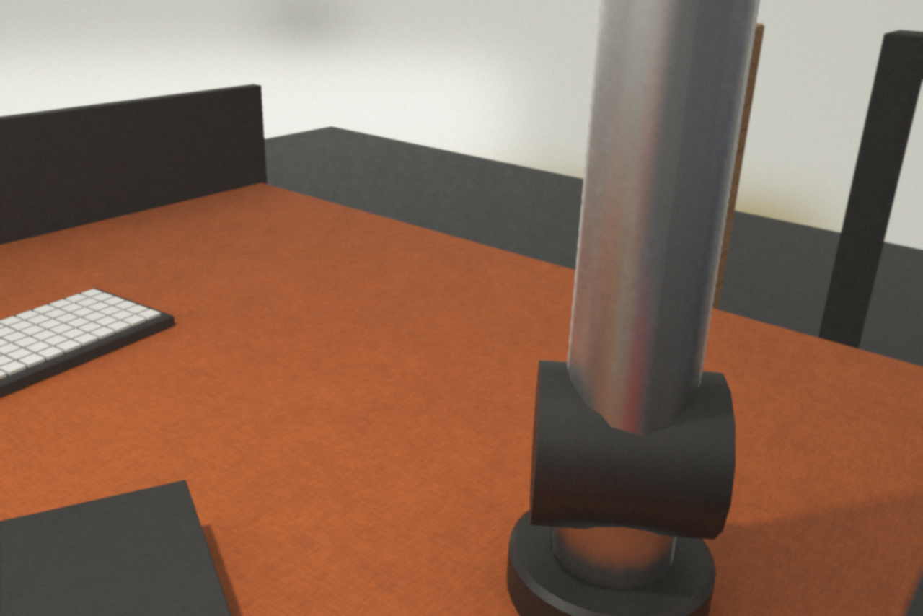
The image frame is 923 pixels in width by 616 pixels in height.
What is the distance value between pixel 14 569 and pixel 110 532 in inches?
2.17

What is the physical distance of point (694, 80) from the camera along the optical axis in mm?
403

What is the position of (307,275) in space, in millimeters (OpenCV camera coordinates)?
(-191, -40, 1066)

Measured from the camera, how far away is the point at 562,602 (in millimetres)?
504

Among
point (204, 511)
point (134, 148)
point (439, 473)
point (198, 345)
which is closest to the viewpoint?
point (204, 511)

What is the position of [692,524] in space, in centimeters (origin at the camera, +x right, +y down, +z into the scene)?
(13.0, 12.2, 48.4)

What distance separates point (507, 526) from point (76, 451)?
1.158 feet

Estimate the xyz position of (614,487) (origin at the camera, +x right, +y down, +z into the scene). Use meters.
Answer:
(0.084, 0.099, 0.475)

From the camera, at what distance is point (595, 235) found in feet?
1.483

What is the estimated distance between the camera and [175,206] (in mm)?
1314

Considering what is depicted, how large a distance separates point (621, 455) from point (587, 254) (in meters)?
0.112

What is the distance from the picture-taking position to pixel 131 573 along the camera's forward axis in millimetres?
501

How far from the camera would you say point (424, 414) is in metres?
0.765

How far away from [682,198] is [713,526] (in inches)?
7.46

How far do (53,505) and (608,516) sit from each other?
16.03 inches

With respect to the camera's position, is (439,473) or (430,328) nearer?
(439,473)

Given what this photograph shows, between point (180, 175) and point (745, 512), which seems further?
point (180, 175)

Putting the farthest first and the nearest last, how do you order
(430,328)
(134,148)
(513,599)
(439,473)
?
1. (134,148)
2. (430,328)
3. (439,473)
4. (513,599)

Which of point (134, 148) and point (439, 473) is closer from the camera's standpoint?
point (439, 473)

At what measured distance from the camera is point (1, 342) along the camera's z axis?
32.72 inches

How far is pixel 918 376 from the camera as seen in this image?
867mm

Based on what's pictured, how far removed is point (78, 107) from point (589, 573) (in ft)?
3.251

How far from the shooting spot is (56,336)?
847mm
